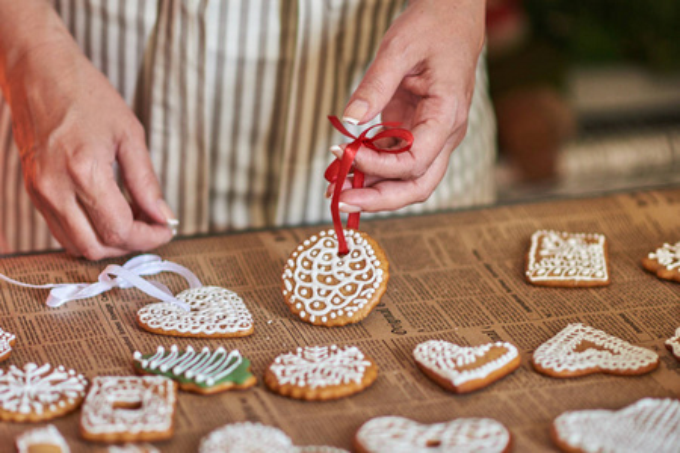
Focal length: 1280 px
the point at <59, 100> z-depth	88 cm
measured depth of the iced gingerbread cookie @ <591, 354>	77 cm
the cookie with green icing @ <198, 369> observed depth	75 cm
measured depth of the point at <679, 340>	79 cm
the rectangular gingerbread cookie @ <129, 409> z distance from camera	72 cm
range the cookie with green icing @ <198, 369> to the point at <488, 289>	22 cm
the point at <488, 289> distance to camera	86 cm
